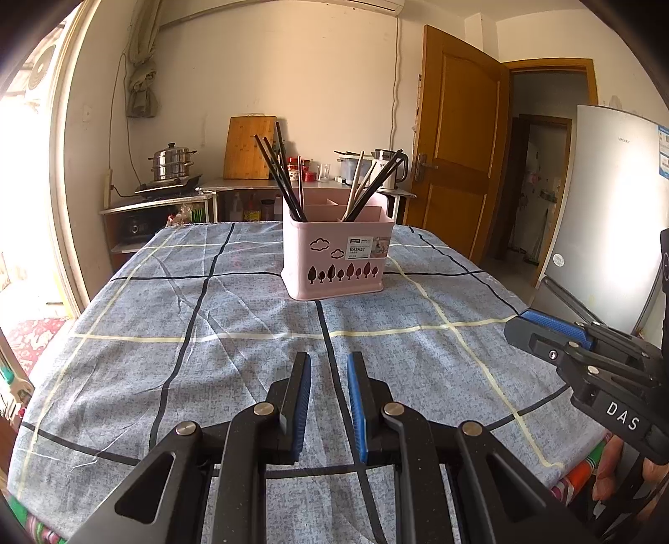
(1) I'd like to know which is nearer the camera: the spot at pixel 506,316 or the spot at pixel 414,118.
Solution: the spot at pixel 506,316
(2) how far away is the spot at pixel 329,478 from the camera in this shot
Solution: 15.1 centimetres
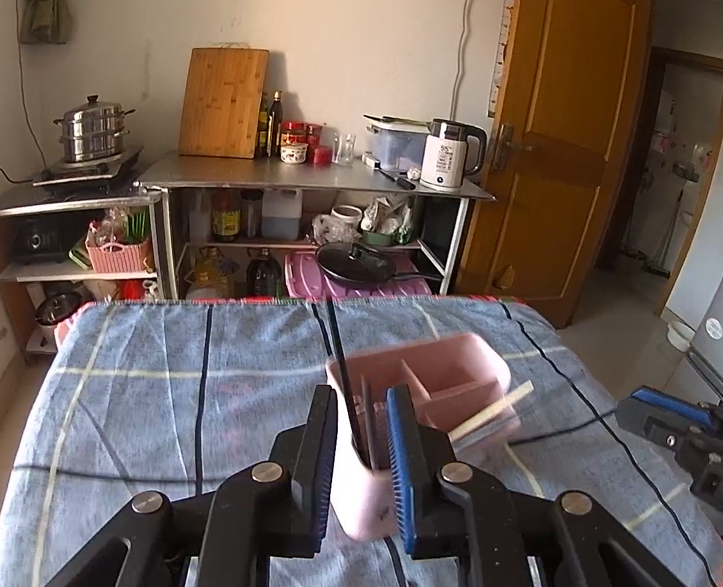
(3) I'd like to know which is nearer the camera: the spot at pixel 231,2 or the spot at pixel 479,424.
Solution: the spot at pixel 479,424
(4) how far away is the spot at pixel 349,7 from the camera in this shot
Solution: 128.4 centimetres
